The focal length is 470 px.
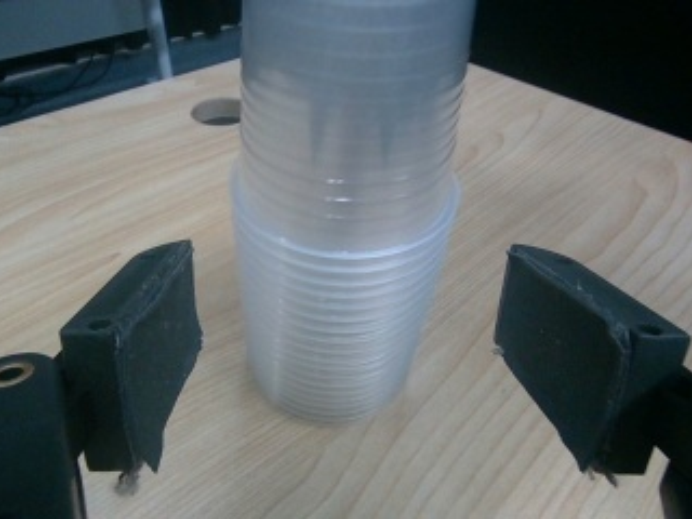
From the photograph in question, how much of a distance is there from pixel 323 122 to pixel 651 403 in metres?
0.08

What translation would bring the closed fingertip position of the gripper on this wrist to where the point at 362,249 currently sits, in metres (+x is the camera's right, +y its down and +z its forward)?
(0.005, -0.010, 0.012)

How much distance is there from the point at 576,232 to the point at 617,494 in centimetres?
15.5

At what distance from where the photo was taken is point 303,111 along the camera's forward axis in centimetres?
10.7

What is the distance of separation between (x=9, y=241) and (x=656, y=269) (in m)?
0.36

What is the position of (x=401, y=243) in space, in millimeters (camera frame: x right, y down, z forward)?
(15, -4, 131)

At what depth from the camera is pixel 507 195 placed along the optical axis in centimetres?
31.2

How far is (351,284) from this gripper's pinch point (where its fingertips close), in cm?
1.8

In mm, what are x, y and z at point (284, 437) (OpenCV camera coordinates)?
(-24, 69, 179)

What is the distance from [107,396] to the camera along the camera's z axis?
64mm

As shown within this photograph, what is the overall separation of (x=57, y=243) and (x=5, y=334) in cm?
6.4

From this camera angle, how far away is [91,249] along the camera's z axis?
0.807 feet

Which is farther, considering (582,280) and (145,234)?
(145,234)

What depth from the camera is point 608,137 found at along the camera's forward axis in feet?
1.26

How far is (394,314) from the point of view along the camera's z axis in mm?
150

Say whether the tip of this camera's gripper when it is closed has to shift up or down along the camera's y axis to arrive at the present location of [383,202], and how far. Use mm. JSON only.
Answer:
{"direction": "up", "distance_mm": 22}

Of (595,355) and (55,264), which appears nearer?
(595,355)

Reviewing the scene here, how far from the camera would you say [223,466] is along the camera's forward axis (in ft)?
0.56

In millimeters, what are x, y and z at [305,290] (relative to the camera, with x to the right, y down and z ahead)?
(-12, 9, 135)

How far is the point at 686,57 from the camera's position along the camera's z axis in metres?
0.73

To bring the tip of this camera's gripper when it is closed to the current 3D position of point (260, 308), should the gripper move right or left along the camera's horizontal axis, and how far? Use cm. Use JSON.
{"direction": "left", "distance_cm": 2.7}

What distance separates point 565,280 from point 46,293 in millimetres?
231

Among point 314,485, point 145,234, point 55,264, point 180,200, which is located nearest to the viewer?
point 314,485

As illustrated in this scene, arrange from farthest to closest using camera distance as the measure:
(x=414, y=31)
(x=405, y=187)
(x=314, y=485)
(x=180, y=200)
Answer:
1. (x=180, y=200)
2. (x=314, y=485)
3. (x=405, y=187)
4. (x=414, y=31)

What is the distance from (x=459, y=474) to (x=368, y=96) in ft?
0.46

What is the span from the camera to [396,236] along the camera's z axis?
0.13 meters

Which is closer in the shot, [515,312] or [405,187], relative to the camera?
[515,312]
